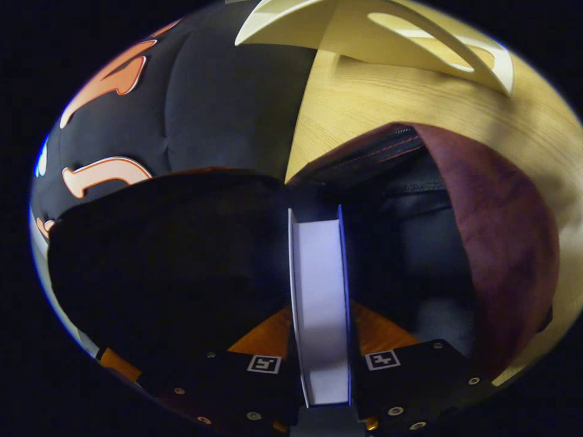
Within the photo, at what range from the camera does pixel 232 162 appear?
444mm

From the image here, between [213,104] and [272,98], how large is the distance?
0.447 feet

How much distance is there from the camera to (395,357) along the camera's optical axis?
0.052 metres

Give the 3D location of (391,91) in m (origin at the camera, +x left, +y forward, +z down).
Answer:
(-0.104, 0.152, -0.163)

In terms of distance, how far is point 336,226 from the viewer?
0.128m

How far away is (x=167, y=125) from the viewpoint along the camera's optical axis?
307 mm

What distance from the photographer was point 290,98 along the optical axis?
0.389 m

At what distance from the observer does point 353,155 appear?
4.53 inches

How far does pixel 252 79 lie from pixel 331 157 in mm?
355

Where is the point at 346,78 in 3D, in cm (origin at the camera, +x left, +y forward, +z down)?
(-7.6, 22.5, -25.2)

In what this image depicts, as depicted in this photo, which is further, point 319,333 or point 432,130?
point 319,333

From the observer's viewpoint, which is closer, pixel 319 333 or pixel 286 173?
pixel 319 333

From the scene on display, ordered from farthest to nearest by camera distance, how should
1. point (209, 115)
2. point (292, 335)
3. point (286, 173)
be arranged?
point (286, 173) → point (209, 115) → point (292, 335)

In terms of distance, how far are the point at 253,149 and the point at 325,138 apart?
205 millimetres

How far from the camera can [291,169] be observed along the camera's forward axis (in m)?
0.516

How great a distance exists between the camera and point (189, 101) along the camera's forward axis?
0.289m

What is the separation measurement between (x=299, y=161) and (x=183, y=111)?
301mm

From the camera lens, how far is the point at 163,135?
0.318m

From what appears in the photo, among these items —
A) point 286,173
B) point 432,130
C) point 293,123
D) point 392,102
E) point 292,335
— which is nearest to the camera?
point 432,130

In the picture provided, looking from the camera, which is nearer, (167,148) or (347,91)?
(347,91)

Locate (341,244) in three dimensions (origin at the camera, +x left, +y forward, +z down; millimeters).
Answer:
(-32, 123, 19)

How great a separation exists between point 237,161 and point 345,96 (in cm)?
30.2

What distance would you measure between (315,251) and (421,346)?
9.0 cm
